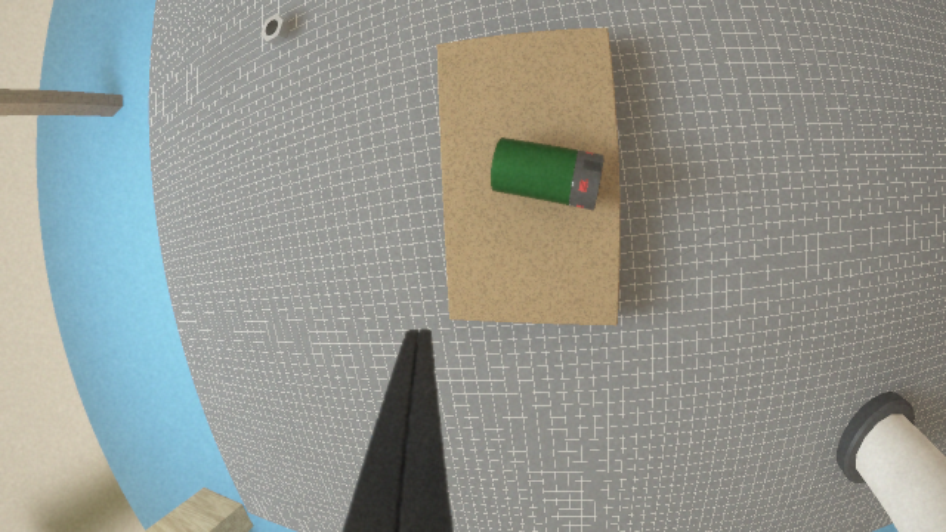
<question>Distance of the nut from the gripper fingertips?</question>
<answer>34.3 centimeters</answer>
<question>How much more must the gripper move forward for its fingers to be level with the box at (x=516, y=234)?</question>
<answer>11.2 centimeters</answer>
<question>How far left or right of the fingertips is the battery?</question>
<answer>6.3 centimeters right</answer>
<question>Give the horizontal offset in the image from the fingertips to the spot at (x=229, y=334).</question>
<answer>25.0 centimeters left</answer>
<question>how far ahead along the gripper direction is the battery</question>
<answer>9.1 centimeters</answer>
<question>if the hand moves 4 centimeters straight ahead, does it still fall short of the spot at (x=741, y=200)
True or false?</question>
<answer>True</answer>
